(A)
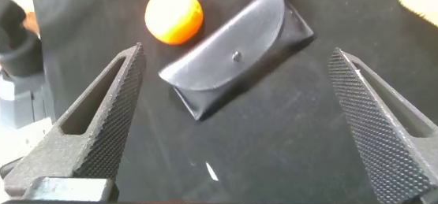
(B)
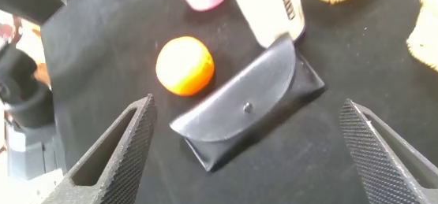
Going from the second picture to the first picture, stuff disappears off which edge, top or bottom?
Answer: Top.
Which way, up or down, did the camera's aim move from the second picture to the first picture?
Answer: Down.
